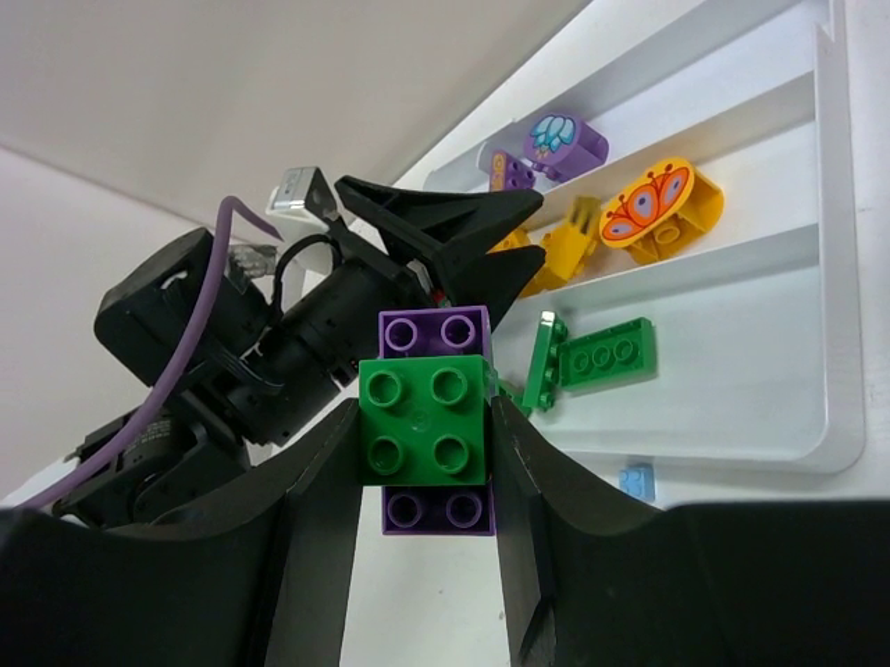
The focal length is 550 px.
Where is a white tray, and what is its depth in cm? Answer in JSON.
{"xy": [737, 89], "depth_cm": 32.0}
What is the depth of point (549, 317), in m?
0.354
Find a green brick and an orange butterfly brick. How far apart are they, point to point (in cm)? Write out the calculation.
Green brick: at (422, 403), depth ≈ 13.5 cm
Orange butterfly brick: at (669, 207), depth ≈ 29.5 cm
Difference in the image plane ≈ 15.3 cm
Depth difference = 29.5 - 13.5 = 16.0 cm
Distance = √(difference in the image plane² + depth difference²) = √(15.3² + 16.0²) = 22.1 cm
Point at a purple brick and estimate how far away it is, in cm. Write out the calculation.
Pixel: (563, 146)
Opposite edges: (546, 174), (584, 123)
Apparent span = √((584 - 546)² + (174 - 123)²) = 64 px
Physical span ≈ 4.3 cm
Depth = focal length × physical span / apparent span = 550 × 4.3 / 64 = 37.0 cm
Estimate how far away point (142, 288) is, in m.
0.250
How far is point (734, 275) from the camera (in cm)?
28.6
